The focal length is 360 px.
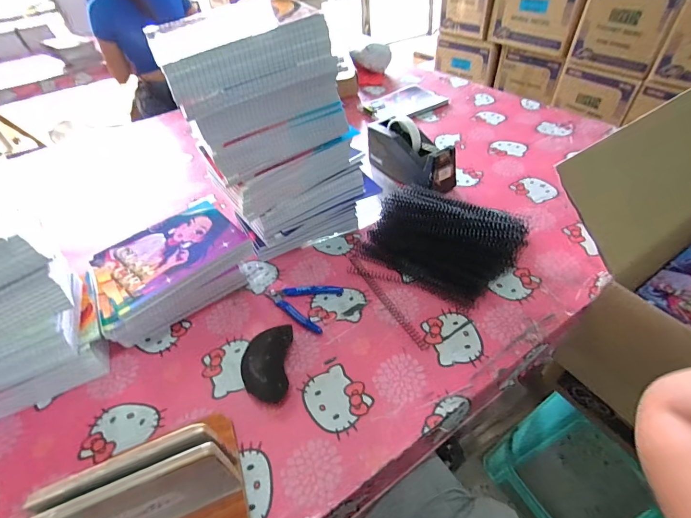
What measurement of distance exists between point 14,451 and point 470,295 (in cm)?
62.1

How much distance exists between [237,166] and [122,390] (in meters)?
0.345

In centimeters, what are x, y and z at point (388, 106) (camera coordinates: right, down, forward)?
(12.4, -43.6, 103.2)

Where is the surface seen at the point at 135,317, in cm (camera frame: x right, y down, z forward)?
(-27.9, 7.7, 47.1)

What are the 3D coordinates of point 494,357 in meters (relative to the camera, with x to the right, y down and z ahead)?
(0.194, 0.129, 0.469)

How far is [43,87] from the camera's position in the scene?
158.3cm

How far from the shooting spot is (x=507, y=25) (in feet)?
5.594

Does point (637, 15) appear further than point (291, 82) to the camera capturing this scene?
Yes

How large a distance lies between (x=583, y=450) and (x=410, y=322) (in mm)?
949

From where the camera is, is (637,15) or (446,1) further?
(446,1)

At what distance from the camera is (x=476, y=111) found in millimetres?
977

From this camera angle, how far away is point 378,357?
48.4cm

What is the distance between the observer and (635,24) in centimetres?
130.5

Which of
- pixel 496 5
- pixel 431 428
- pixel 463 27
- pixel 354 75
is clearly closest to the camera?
pixel 431 428

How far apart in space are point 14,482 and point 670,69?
77.29 inches

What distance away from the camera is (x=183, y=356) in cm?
50.7

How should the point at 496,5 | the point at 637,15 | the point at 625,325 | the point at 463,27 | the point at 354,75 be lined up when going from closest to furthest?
the point at 625,325 → the point at 354,75 → the point at 637,15 → the point at 496,5 → the point at 463,27

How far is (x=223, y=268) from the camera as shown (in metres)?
0.536

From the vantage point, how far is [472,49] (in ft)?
6.273

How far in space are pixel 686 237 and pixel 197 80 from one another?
0.907 metres

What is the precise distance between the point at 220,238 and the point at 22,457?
0.356m

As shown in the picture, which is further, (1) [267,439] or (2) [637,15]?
(2) [637,15]

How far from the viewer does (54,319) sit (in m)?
0.430
